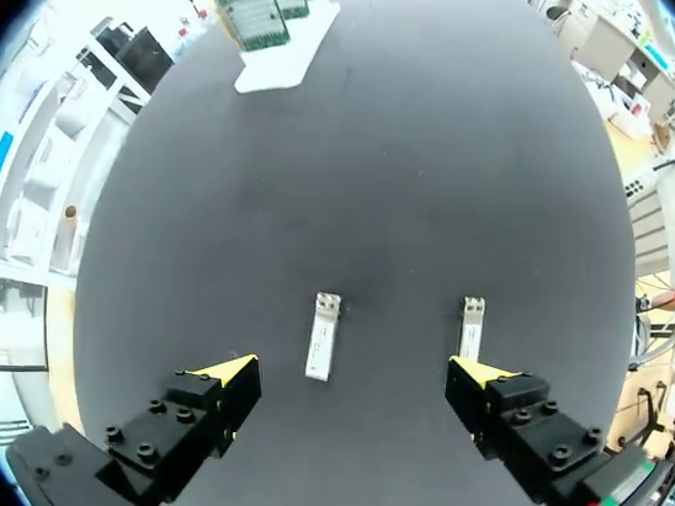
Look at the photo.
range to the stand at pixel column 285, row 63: 9 inches
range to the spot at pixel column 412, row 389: 6 inches
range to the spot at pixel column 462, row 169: 7 inches
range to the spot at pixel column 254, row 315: 7 inches
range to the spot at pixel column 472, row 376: 3 inches
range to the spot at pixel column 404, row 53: 9 inches
